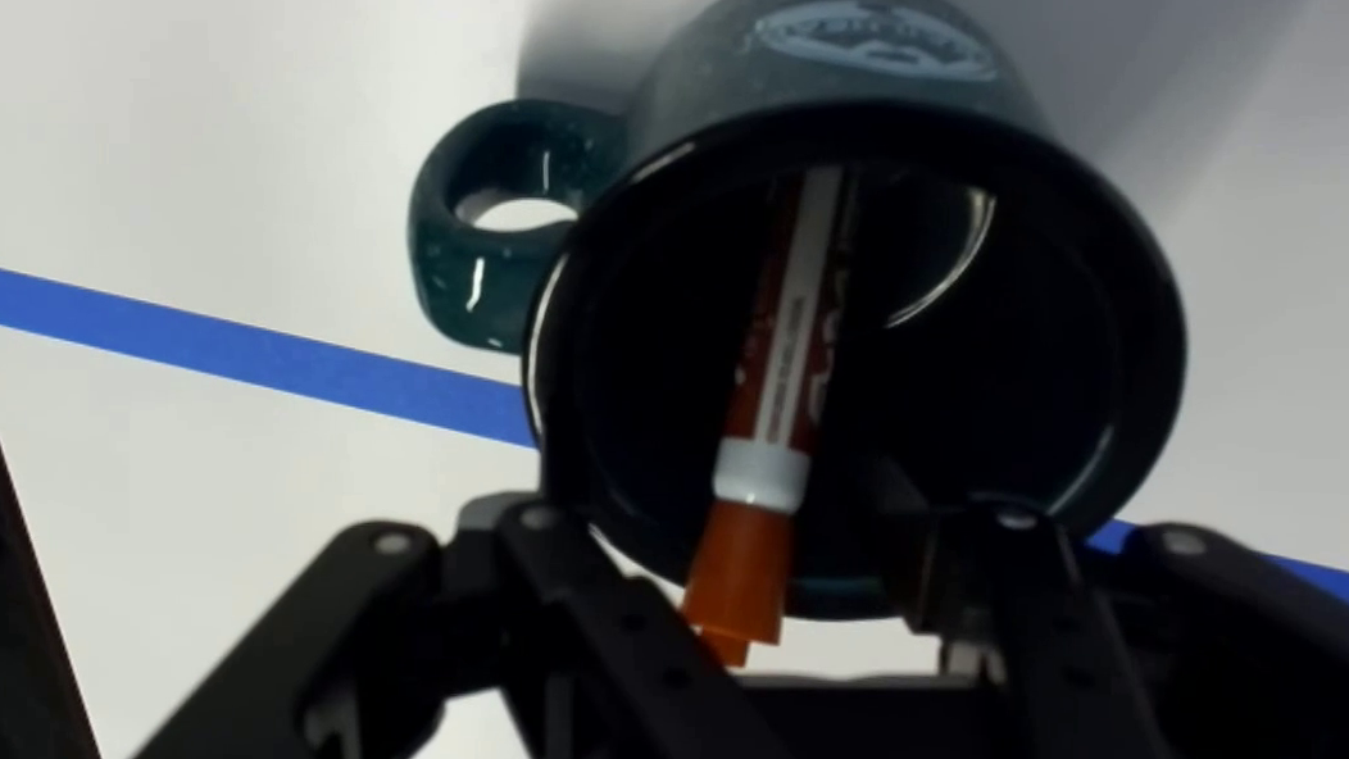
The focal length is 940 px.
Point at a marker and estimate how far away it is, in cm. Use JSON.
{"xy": [780, 373], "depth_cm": 17.2}
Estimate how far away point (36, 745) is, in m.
2.175
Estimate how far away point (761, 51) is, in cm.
15.6
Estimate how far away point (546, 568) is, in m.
0.111
